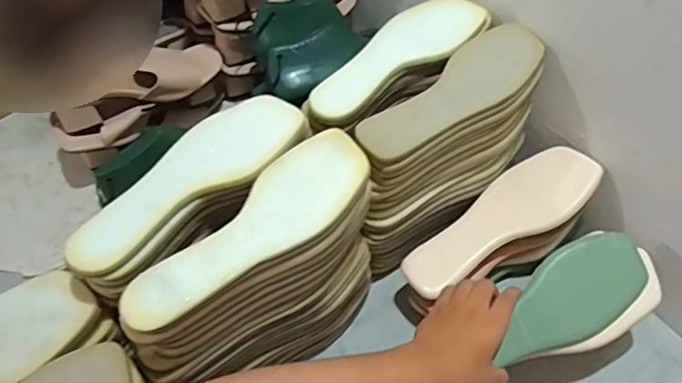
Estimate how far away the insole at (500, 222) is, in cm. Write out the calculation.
Opposite edges: (403, 274), (595, 162)
True size ≈ 25.4 cm
Size in pixels = √((595 − 403)² + (274 − 162)²) = 222 px
Focal length ≈ 550 px
Distance from the camera = focal length × true size / size in pixels = 550 × 25.4 / 222 = 62.9 cm
